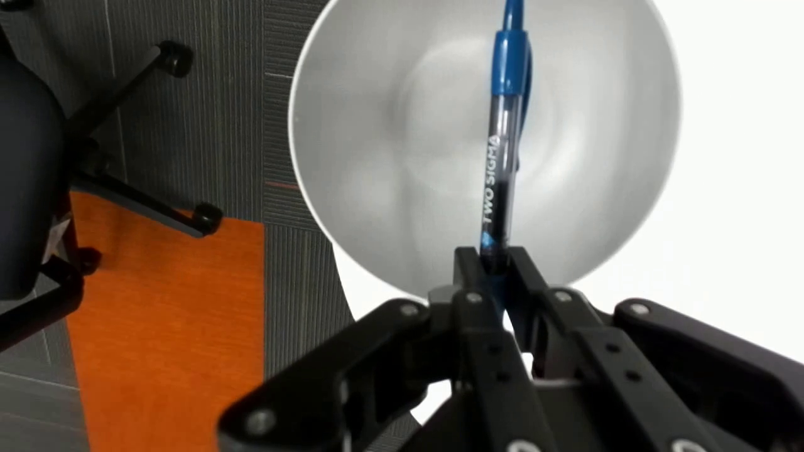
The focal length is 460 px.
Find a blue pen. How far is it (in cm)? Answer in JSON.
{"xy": [504, 145], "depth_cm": 14.8}
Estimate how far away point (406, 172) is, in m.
0.269
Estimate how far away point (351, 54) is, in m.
0.215
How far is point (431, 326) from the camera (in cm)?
12.3
